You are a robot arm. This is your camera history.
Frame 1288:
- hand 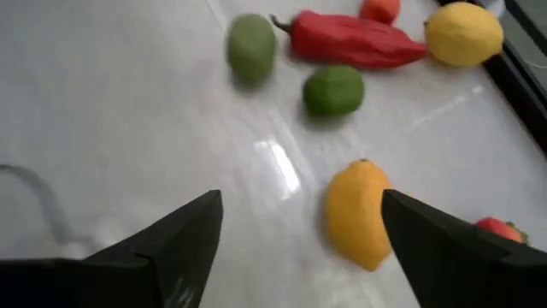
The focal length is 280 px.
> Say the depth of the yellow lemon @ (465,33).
Approximately 0.249 m
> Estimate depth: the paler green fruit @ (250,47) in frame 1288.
Approximately 0.232 m
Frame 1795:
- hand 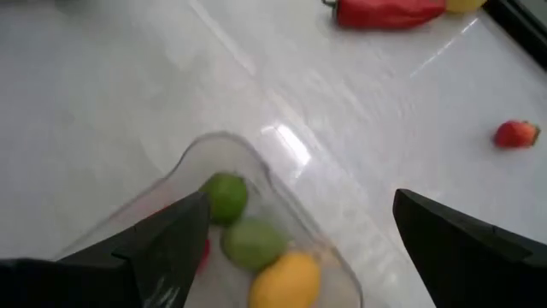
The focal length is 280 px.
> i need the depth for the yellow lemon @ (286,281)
Approximately 0.232 m
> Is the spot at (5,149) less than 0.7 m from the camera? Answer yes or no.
Yes
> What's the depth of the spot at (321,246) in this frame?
Approximately 0.291 m
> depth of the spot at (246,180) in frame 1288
Approximately 0.240 m
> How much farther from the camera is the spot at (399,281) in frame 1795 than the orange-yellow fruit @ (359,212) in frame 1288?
0.086 m
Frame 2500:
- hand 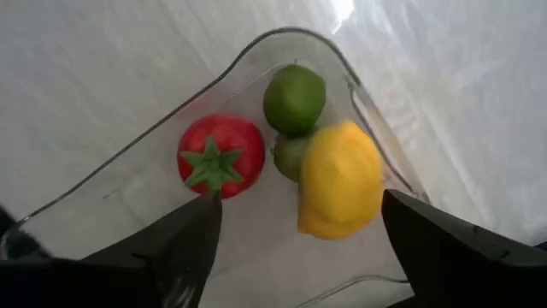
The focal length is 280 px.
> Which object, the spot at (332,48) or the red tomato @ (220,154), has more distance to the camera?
The spot at (332,48)
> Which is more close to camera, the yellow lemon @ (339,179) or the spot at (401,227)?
The spot at (401,227)
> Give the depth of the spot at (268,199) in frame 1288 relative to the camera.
Approximately 0.237 m
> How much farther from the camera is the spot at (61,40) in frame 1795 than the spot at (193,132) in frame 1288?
0.083 m
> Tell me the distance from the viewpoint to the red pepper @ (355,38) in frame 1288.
Approximately 0.250 m
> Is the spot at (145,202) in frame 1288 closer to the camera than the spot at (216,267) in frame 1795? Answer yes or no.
Yes
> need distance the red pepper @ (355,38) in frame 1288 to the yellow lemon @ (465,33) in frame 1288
Approximately 0.100 m
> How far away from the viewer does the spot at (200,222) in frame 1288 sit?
Approximately 0.083 m
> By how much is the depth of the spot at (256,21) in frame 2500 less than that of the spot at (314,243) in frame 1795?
0.066 m
